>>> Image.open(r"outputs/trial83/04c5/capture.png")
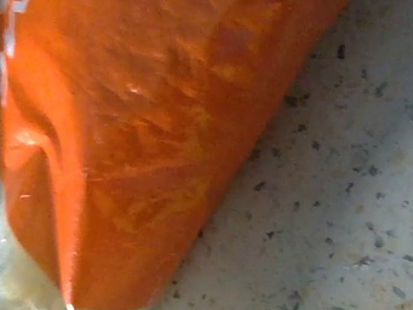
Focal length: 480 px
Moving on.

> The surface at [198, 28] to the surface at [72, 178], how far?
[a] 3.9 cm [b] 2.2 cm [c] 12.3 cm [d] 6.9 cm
[a]
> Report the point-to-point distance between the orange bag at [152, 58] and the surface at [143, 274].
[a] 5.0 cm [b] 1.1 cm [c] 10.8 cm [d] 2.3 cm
[a]
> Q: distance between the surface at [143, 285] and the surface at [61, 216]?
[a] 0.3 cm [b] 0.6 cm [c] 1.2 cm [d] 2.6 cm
[d]
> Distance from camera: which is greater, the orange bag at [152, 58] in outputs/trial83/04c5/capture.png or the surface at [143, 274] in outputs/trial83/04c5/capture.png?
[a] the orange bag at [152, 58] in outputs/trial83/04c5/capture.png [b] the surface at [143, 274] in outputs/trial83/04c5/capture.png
[b]
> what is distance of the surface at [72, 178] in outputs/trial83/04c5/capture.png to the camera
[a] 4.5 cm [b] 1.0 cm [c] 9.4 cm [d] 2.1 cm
[c]
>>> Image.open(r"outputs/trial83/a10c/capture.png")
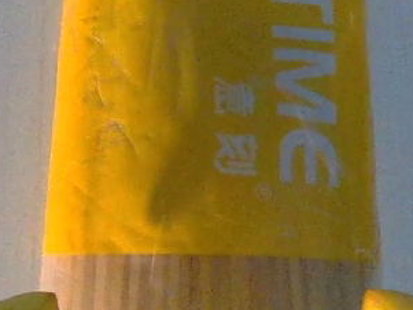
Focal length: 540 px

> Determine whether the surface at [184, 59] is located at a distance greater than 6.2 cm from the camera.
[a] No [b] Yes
[b]
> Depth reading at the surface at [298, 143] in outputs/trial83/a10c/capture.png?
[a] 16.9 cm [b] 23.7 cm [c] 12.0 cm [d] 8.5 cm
[c]
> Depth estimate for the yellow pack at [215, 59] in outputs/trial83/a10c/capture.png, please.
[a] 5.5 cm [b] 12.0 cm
[b]
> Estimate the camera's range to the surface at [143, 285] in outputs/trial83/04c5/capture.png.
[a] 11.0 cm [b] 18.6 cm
[a]
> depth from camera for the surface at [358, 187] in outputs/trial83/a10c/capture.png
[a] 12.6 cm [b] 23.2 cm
[a]
